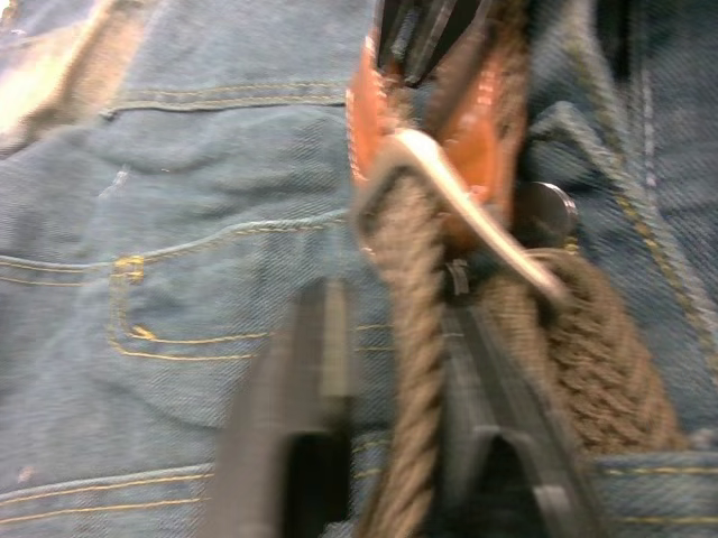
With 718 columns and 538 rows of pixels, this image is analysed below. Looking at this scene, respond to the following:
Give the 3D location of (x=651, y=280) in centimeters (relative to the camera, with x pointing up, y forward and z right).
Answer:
(-0.3, 8.9, 6.0)

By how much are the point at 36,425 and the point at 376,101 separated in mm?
172

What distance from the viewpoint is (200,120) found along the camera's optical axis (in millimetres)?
198

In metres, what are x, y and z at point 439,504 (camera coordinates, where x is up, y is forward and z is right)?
(-0.034, 0.064, 0.012)

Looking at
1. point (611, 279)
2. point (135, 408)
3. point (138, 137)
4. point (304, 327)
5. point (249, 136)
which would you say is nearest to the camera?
point (304, 327)

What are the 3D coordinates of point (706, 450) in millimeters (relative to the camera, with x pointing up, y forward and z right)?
(-32, 76, 61)

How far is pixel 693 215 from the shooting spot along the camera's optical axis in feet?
0.309

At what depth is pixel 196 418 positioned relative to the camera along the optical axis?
13.3cm

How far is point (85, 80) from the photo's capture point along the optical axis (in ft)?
0.836

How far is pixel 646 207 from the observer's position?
0.299 feet

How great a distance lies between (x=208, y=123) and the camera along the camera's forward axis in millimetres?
194

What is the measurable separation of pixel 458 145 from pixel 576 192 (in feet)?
0.101

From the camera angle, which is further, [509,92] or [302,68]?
[302,68]

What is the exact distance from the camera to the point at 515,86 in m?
0.092

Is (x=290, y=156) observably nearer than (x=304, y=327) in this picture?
No

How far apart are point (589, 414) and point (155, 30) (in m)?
0.278

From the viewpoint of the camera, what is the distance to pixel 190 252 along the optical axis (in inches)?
6.35

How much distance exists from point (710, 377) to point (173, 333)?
145 millimetres

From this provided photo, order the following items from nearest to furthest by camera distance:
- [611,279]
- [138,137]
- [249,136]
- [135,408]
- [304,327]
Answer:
[304,327] → [611,279] → [135,408] → [249,136] → [138,137]

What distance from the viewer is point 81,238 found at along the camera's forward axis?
19.9 cm

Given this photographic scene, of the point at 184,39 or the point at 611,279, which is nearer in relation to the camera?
the point at 611,279

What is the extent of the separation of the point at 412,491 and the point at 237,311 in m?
0.092

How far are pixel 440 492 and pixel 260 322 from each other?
8.4 cm
